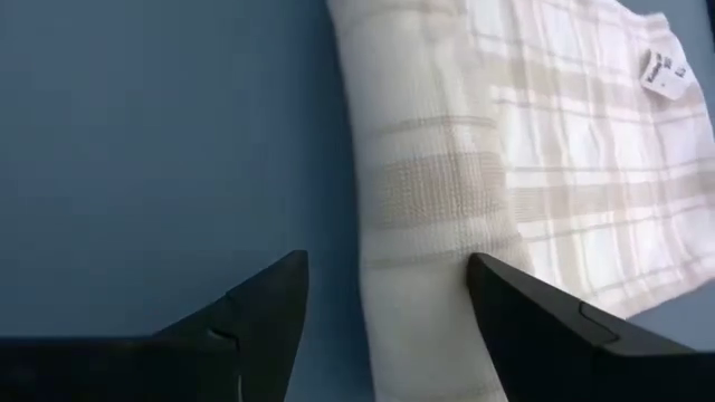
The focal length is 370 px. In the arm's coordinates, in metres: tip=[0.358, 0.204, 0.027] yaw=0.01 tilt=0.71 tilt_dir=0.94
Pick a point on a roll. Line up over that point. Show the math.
Roll: at (431, 190)
Spot straight below the gripper: (384, 264)
Gap right in the image ≈ 0.010 m
Gap up in the image ≈ 0.023 m
Image right, in the arm's axes = (cos(yaw), sin(yaw)) = (cos(0.01), sin(0.01)) = (1.000, 0.010)
Image up, in the arm's axes = (-sin(yaw), cos(yaw)) = (-0.010, 1.000)
Move = gap right · image right + gap up · image up = 0.010 · (1.000, 0.010) + 0.023 · (-0.010, 1.000) = (0.010, 0.023) m
Goal = tip + move = (0.358, 0.204) + (0.010, 0.023) = (0.368, 0.227) m
Length of the move = √(0.010² + 0.023²) = 0.025 m
Lined up before the move (within 0.02 m)? 0.025 ≥ 0.02, so no
